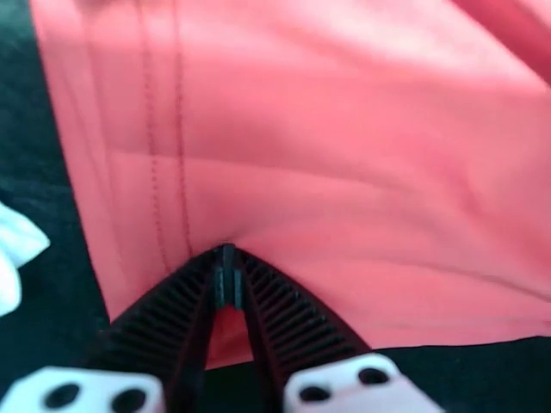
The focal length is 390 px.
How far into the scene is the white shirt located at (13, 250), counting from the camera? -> Roughly 4.6 in from the viewpoint.
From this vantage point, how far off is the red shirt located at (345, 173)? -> Its depth is about 4.8 in.
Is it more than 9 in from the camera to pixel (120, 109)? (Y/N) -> N
